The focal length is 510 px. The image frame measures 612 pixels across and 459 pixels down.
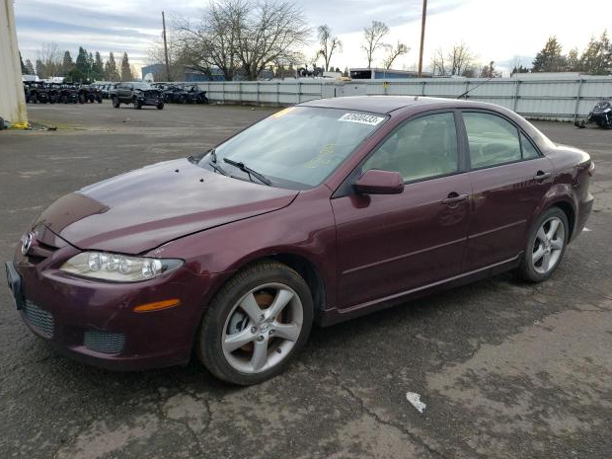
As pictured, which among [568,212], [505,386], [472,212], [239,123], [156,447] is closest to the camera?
[156,447]

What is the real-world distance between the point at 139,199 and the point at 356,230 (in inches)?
50.5

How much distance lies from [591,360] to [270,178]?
2.32 meters

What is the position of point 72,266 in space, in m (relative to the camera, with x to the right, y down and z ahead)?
(-1.14, 0.18, 2.48)

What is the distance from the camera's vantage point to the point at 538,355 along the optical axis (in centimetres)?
324

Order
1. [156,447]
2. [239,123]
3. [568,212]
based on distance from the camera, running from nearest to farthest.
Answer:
[156,447], [568,212], [239,123]

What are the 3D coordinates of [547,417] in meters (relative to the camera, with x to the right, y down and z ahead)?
(1.25, 0.97, 2.63)

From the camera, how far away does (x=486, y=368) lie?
306cm

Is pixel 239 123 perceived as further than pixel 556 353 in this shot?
Yes

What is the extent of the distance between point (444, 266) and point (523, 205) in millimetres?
944

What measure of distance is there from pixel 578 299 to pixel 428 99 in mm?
2031

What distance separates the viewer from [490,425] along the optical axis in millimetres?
2544

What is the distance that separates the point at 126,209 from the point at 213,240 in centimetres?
62

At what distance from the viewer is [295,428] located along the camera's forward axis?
2466 millimetres

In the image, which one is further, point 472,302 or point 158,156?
point 158,156

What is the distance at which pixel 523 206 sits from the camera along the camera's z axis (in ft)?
13.0

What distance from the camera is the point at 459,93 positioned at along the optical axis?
1039 inches

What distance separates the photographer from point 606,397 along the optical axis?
281 centimetres

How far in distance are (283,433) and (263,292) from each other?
0.74m

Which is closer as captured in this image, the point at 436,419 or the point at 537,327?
the point at 436,419

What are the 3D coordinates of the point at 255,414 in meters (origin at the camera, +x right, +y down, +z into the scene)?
(-0.26, 0.94, 2.58)

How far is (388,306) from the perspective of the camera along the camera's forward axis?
3.36 metres

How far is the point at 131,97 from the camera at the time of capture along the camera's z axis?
33.2 metres
